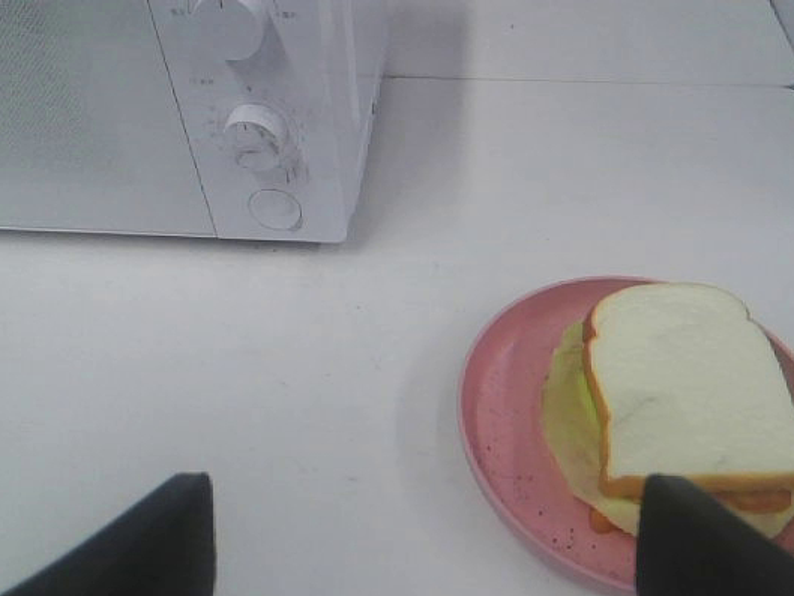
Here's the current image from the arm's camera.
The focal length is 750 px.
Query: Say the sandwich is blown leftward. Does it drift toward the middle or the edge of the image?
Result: the middle
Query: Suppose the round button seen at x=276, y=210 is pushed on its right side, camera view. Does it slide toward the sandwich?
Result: no
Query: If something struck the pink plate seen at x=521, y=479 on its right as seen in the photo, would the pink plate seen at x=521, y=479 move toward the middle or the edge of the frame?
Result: the middle
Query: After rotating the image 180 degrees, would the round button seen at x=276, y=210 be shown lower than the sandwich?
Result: yes
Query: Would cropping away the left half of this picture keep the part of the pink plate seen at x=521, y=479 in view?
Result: yes
